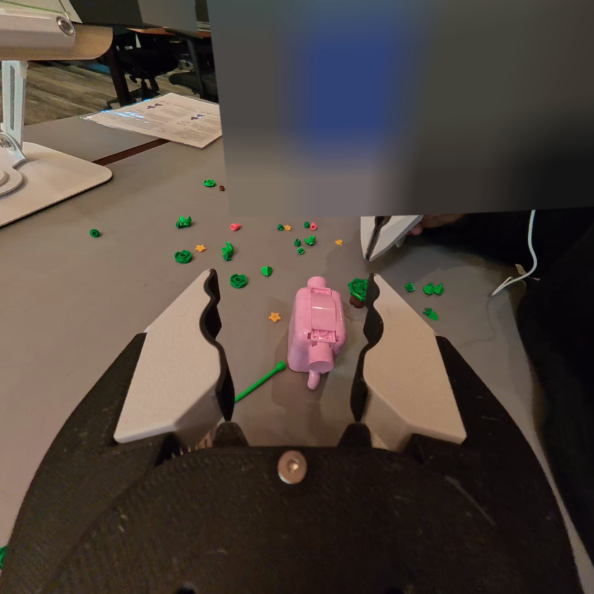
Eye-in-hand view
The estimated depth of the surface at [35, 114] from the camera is 80.2 in.
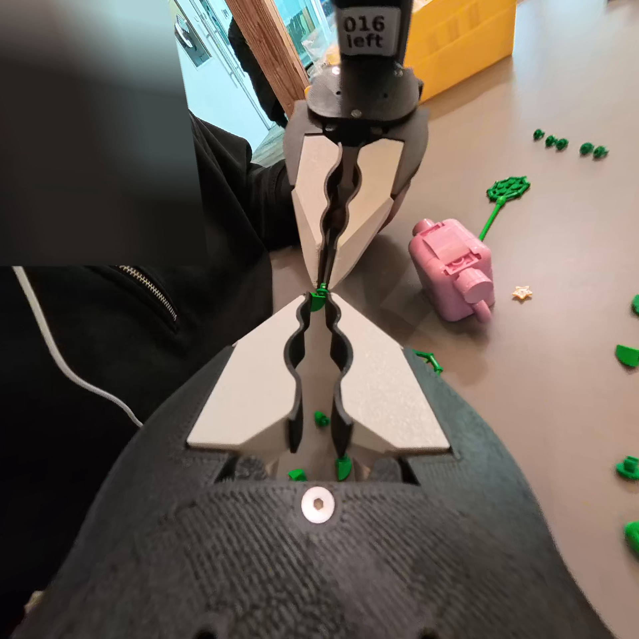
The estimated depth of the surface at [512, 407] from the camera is 5.6 in.
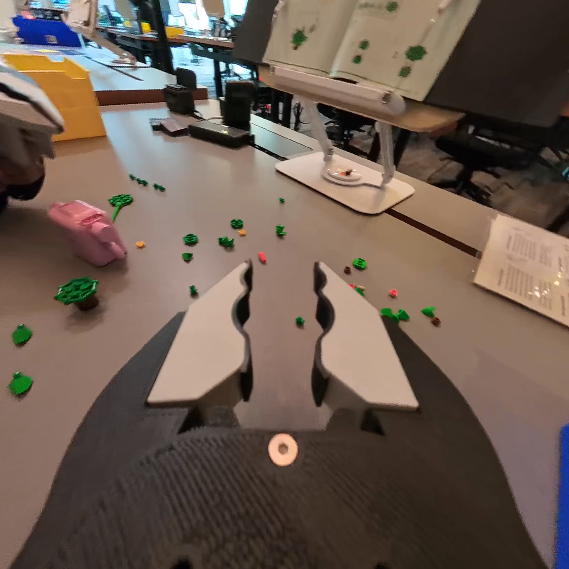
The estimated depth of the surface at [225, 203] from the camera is 13.8 in.
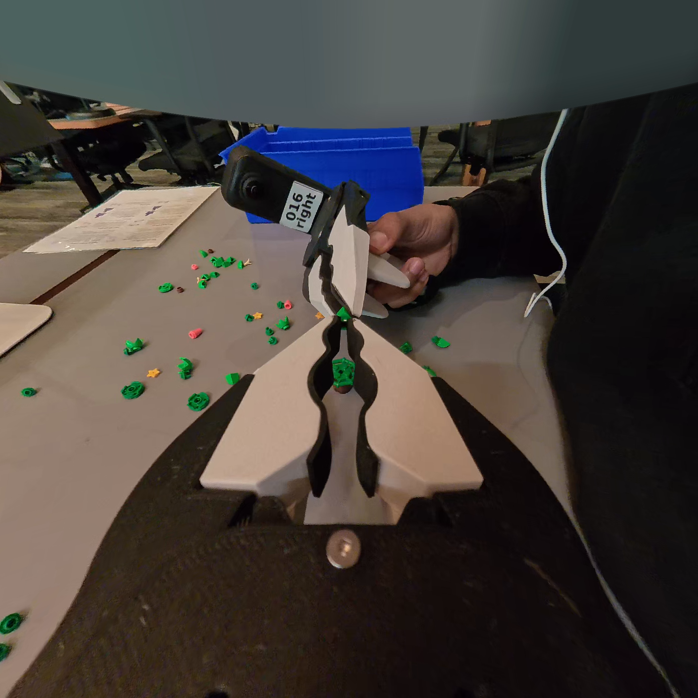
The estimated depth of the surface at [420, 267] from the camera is 9.4 in.
